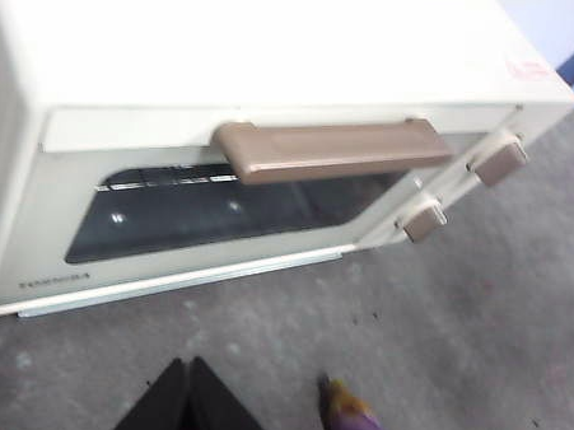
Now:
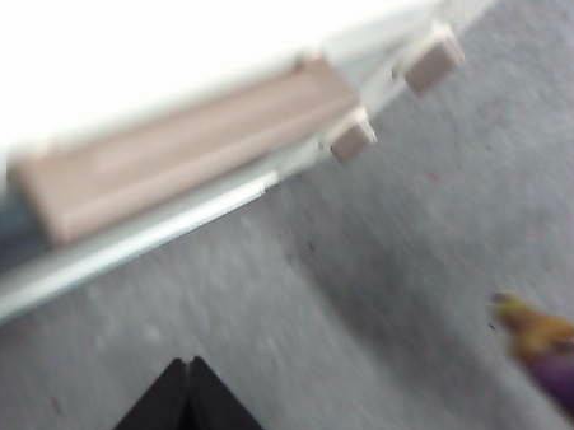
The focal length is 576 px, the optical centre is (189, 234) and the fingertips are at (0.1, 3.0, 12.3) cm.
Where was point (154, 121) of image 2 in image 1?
[310, 127]
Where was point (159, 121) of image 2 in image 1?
[313, 128]
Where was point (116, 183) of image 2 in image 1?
[285, 154]
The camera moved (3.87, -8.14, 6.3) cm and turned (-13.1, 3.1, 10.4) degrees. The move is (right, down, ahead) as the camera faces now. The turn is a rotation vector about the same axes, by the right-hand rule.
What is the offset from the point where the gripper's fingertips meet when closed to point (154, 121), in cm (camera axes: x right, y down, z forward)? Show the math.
In image 1: (310, 127)
Lens distortion: small
With the camera's turn undone = (310, 127) rotated by (13.1, -3.1, -10.4) degrees = (251, -35)
Shift in y = -35 - 121 = -156 px
Pixels from centre = -35 - 234 = -269 px
Depth = (focal length * move down - pixels from centre * move ahead) / shift = (576 * (-8.14) - (-269) * 6.3) / (-156) = (-4688.64 - (-1694.7)) / (-156) = -2993.94 / (-156) = 19.2 cm
Right of the camera = (x - centre x) * depth / focal length = (154 - 189) * 19.2 / 576 = -1.2 cm
Down from the camera = (y - centre y) * depth / focal length = (121 - 234) * 19.2 / 576 = -3.8 cm
From the fingertips = (right, down, depth) - fingertips = (-1.2, -3.8, 19.2) - (0.1, 3.0, 12.3) = (-1.3, -6.8, 6.9) cm
Is that point where the fingertips would close? no
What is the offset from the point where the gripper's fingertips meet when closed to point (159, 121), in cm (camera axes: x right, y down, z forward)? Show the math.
In image 1: (313, 128)
Lens distortion: small
With the camera's turn undone = (313, 128) rotated by (13.1, -3.1, -10.4) degrees = (254, -34)
Shift in y = -34 - 121 = -155 px
Pixels from centre = -34 - 234 = -268 px
Depth = (focal length * move down - pixels from centre * move ahead) / shift = (576 * (-8.14) - (-268) * 6.3) / (-155) = (-4688.64 - (-1688.4)) / (-155) = -3000.24 / (-155) = 19.4 cm
Right of the camera = (x - centre x) * depth / focal length = (159 - 189) * 19.4 / 576 = -1.0 cm
Down from the camera = (y - centre y) * depth / focal length = (121 - 234) * 19.4 / 576 = -3.8 cm
From the fingertips = (right, down, depth) - fingertips = (-1.0, -3.8, 19.4) - (0.1, 3.0, 12.3) = (-1.1, -6.8, 7.1) cm
Is that point where the fingertips would close? no
